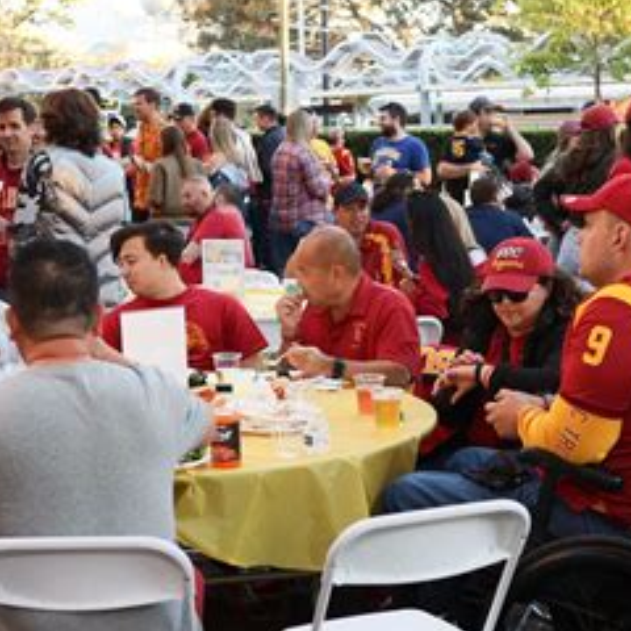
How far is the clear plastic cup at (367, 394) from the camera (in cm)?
420.3
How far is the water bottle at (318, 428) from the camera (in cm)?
384.7
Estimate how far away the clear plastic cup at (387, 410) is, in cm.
400.4
